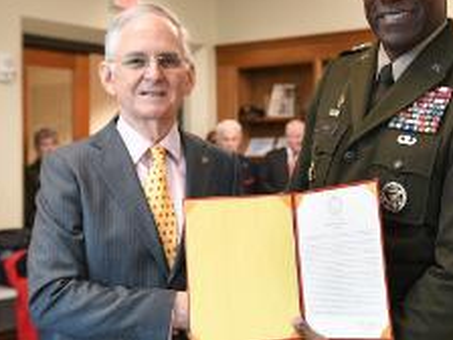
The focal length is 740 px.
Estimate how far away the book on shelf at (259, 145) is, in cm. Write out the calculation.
Opposite edges: (246, 147), (275, 146)
Actual size ≈ 27.3 cm
Size in the image = √((275 − 246)² + (147 − 146)²) = 29 px
Distance = focal length × actual size ÷ size in the image = 740 × 27.3 ÷ 29 = 696.6 cm
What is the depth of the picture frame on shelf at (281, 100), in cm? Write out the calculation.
Opposite edges: (281, 83), (281, 118)
Actual size ≈ 32.3 cm
Size in the image = 118 − 83 = 35 px
Distance = focal length × actual size ÷ size in the image = 740 × 32.3 ÷ 35 = 682.9 cm
